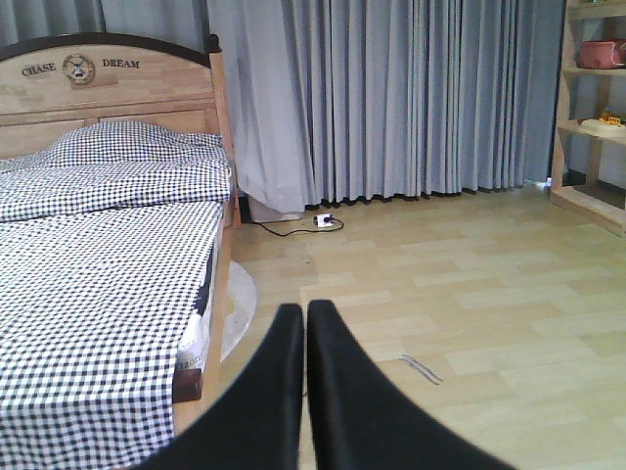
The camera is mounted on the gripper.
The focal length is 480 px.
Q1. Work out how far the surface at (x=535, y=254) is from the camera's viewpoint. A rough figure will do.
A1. Approximately 2.41 m

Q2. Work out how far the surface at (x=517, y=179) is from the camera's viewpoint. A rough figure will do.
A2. Approximately 3.34 m

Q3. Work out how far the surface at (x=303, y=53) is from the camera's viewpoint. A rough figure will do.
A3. Approximately 2.93 m

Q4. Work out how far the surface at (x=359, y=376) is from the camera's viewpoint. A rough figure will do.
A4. Approximately 0.08 m

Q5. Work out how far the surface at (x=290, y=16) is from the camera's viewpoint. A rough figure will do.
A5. Approximately 2.85 m

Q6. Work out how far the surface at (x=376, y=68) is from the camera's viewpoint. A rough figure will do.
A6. Approximately 3.02 m

